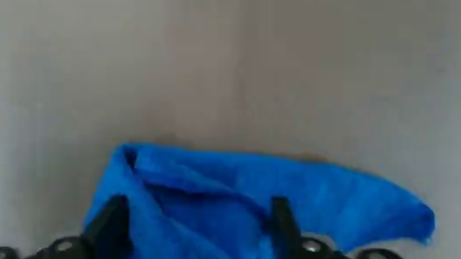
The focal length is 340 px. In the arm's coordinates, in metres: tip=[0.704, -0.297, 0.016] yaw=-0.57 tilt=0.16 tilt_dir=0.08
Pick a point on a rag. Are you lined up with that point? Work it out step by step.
Rag: at (226, 221)
Going straight down, the gripper lands at: (201, 208)
Gap right in the image ≈ 0.012 m
Gap up in the image ≈ -0.005 m
Image right, in the arm's axes = (cos(yaw), sin(yaw)) = (cos(-0.57), sin(-0.57)) = (0.842, -0.540)
Image up, in the arm's axes = (-sin(yaw), cos(yaw)) = (0.540, 0.842)
Move = gap right × image right + gap up × image up = 0.012 × (0.842, -0.540) + (-0.005) × (0.540, 0.842) = (0.007, -0.011) m
Goal = tip + move = (0.704, -0.297) + (0.007, -0.011) = (0.711, -0.308) m
Distance to move = √(0.007² + (-0.011)²) = 0.013 m
Lined up (within 0.02 m)? 0.013 < 0.02, so yes
